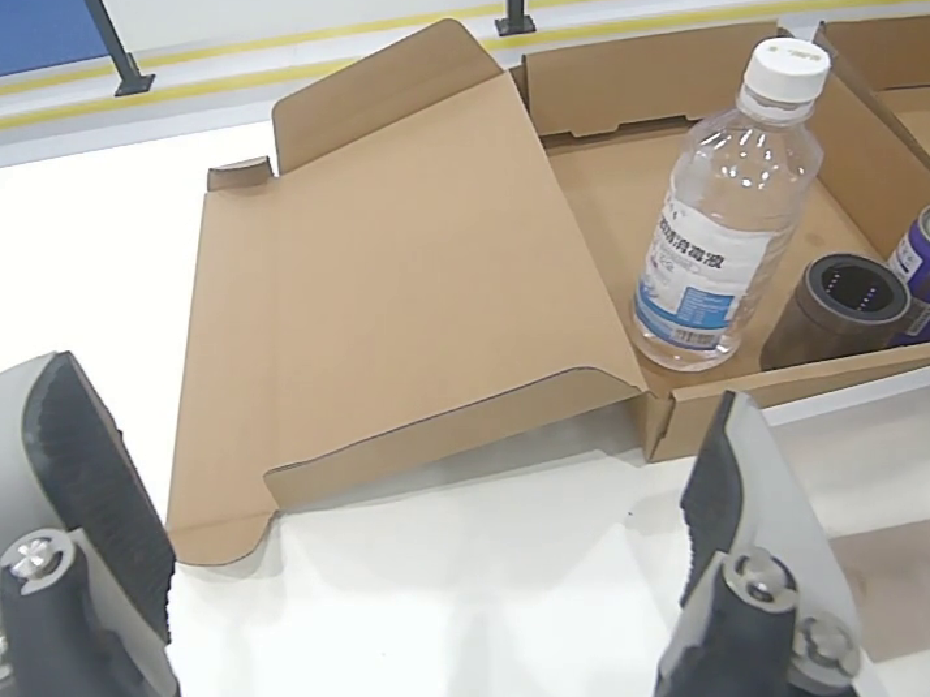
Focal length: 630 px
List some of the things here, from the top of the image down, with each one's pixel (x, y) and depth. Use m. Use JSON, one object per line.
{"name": "clear plastic bottle", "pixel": [741, 180], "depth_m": 0.275}
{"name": "dark brown cylinder", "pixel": [842, 305], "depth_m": 0.327}

